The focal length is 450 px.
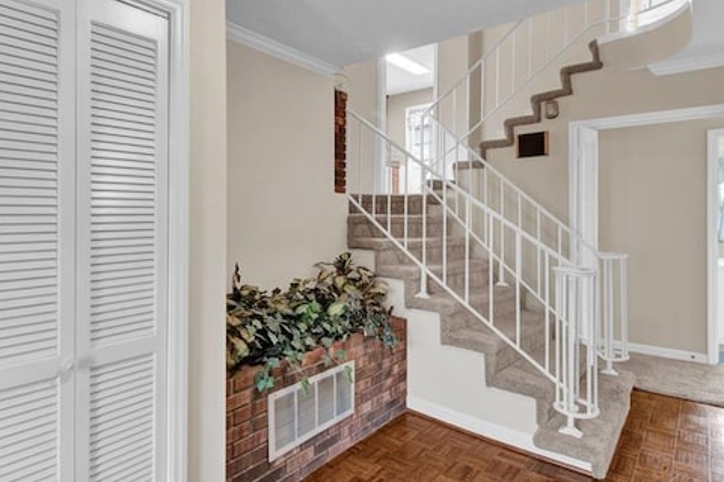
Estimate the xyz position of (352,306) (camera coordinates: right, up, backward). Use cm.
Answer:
(-7, -40, -282)

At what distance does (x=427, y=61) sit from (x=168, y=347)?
5.47 m

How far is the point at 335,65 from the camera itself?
3.34m

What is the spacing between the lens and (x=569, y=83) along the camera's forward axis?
3.80 metres

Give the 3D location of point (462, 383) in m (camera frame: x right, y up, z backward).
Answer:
(0.62, -0.89, -2.94)

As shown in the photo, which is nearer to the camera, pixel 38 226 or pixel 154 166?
pixel 38 226

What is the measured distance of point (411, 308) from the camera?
311cm

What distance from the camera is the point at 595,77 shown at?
3.71m

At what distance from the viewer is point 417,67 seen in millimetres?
6153

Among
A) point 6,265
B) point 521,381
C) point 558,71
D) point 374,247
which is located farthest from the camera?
point 558,71

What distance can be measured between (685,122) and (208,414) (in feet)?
15.0

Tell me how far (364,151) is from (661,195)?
2.81 meters

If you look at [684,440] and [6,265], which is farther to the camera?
[684,440]

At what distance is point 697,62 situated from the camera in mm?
3251

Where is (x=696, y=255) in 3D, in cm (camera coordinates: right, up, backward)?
(298, -12, -422)

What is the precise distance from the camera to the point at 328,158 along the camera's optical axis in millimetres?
3421

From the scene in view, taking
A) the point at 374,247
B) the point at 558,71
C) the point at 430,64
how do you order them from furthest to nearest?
the point at 430,64, the point at 558,71, the point at 374,247

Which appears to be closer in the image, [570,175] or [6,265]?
[6,265]

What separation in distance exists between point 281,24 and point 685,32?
261 centimetres

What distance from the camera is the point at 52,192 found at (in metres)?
1.29

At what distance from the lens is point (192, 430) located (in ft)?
5.60

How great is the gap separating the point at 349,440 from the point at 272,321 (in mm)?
935

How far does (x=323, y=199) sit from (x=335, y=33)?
3.84 feet
